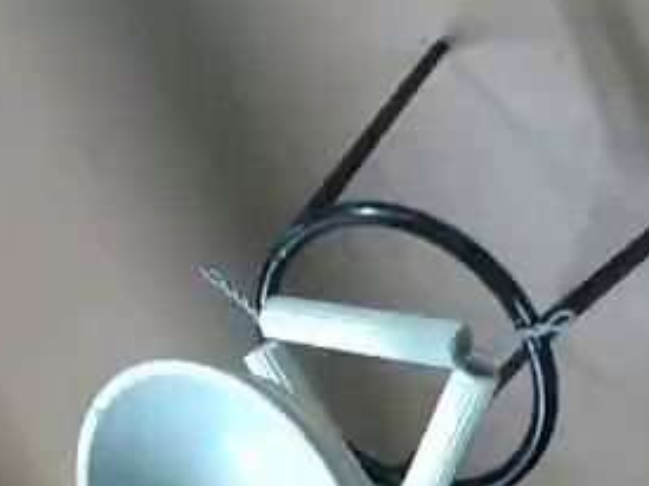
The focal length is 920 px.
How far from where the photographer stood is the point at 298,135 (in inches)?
14.48

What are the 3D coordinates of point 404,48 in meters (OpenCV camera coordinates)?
(0.029, -0.070, 0.325)

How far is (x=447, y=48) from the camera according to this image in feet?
1.035

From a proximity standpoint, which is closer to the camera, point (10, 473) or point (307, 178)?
point (307, 178)

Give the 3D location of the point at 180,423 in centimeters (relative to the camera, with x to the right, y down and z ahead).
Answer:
(-2.6, 3.3, 17.4)

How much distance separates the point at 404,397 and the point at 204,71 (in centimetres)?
16.1

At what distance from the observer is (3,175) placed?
48.1cm

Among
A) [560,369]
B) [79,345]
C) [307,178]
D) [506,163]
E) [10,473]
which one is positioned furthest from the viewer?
[10,473]

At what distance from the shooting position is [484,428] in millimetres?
379

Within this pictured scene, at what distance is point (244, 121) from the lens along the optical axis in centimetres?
37.9

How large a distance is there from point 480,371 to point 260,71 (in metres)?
0.219

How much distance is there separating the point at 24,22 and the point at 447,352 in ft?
1.056

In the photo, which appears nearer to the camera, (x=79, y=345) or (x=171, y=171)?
(x=171, y=171)

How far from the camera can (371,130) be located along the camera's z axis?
1.116 ft

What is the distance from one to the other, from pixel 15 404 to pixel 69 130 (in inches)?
8.27

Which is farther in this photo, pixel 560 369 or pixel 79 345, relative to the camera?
pixel 79 345

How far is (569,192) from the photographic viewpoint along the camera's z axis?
1.026ft

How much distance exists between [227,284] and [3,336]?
18.8cm

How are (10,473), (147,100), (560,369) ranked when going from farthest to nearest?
(10,473)
(147,100)
(560,369)

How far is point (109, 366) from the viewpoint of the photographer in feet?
1.654

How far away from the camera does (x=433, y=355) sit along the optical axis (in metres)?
0.173

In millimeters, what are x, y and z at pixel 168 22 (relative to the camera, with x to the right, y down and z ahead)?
(-63, -90, 379)

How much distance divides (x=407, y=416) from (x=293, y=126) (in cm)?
13.6
